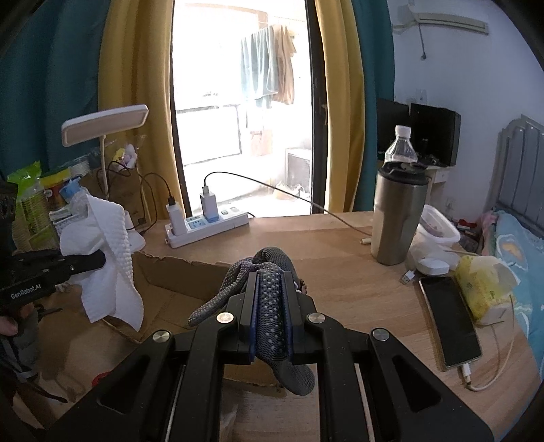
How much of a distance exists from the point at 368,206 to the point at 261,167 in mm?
1124

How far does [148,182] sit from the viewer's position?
0.499 metres

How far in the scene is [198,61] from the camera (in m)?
1.341

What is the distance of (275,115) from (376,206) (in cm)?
152.1

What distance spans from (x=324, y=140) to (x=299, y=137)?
1.755 feet

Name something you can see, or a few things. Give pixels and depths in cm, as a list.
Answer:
- wooden desk (357, 289): 28.6 cm
- grey dotted knit glove (269, 306): 9.7 cm

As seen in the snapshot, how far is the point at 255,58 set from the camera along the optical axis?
51.58 inches

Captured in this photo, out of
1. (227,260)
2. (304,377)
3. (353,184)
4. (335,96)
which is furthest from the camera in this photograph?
(353,184)

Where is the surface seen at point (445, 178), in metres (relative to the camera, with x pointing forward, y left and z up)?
(1.228, -1.444, 0.360)

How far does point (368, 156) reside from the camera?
94.8 centimetres

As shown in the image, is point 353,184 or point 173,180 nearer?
point 173,180

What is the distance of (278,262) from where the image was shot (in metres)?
0.160

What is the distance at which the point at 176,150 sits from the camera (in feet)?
2.358

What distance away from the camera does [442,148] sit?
112.6 cm

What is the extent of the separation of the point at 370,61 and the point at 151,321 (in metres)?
1.255

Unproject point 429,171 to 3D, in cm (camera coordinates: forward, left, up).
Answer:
(115.3, -115.4, 36.4)

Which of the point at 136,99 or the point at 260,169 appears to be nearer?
the point at 136,99

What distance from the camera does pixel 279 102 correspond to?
4.846ft
